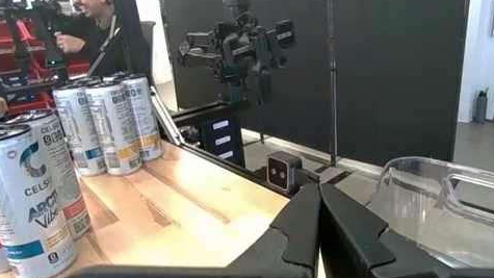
Relative to the jaws, the side-to-side position of the soda can near [3, 158] is 27.3 cm left.
The soda can near [3, 158] lies ahead of the gripper tips, along the gripper axis, by 18.3 cm.
